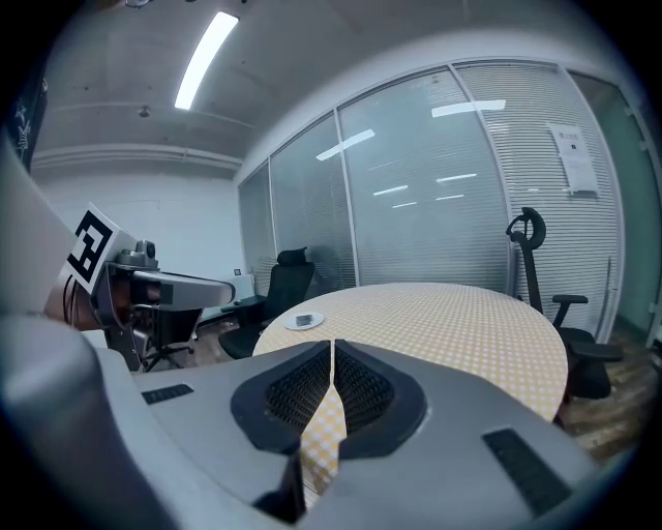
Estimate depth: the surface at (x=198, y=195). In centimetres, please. About 200.9 centimetres
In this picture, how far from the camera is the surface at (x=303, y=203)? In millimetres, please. About 1519 millimetres
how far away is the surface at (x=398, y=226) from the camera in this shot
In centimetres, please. About 102.0 centimetres
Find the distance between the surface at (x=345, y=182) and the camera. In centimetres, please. About 120.3 centimetres
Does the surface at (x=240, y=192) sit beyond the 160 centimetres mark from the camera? Yes
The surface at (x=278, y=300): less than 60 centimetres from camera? No
